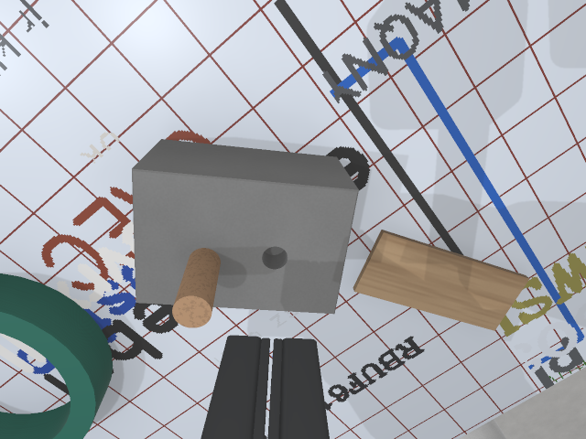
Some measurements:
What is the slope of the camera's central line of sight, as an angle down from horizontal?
roughly 66 degrees
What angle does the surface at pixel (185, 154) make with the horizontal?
roughly 90 degrees
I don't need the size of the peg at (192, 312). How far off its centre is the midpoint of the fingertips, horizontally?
roughly 22 mm
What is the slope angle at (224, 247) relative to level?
roughly 0 degrees
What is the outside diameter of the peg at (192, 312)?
roughly 11 mm
